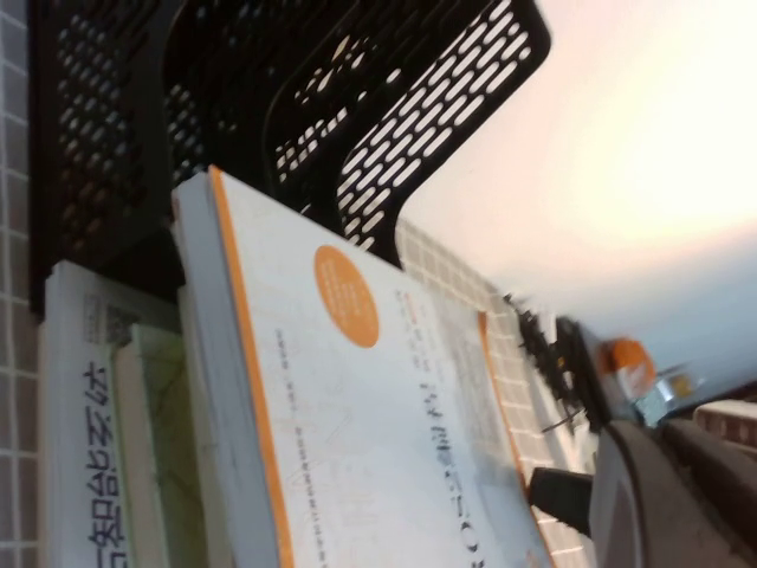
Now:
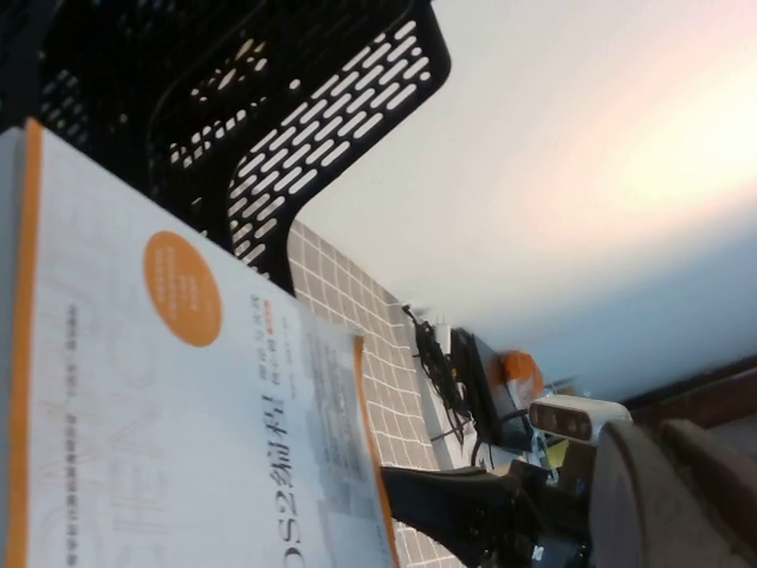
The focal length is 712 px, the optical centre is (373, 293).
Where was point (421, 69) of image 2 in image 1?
[521, 46]
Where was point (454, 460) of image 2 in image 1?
[567, 452]
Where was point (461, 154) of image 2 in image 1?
[561, 134]
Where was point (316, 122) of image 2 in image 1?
[416, 112]
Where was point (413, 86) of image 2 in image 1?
[513, 65]
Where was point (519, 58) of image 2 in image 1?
[619, 29]
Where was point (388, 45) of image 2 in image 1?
[485, 26]
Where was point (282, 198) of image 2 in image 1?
[387, 190]
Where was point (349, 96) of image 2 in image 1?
[448, 82]
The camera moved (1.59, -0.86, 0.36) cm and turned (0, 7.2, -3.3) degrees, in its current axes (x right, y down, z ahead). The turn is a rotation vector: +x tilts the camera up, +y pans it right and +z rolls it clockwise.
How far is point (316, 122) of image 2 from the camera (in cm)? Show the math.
In image 1: (416, 112)
Lens distortion: small
Corrected for the turn = (416, 112) rotated by (0, -7.2, 3.3) degrees = (337, 112)
Disparity in x = 337 − 316 = 21 px
Pixels from centre = 337 − 373 = -36 px
Depth = (focal length × move right − pixels from centre × move ahead) ÷ disparity = (712 × 1.59 − (-36) × 0.36) ÷ 21 = (1132.08 − (-12.96)) ÷ 21 = 1145.04 ÷ 21 = 54.5 cm
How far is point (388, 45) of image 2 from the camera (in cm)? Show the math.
In image 1: (485, 26)
Lens distortion: small
Corrected for the turn = (485, 26) rotated by (0, -7.2, 3.3) degrees = (410, 34)
Disparity in x = 410 − 388 = 22 px
Pixels from centre = 410 − 373 = 37 px
Depth = (focal length × move right − pixels from centre × move ahead) ÷ disparity = (712 × 1.59 − 37 × 0.36) ÷ 22 = (1132.08 − 13.32) ÷ 22 = 1118.76 ÷ 22 = 50.9 cm
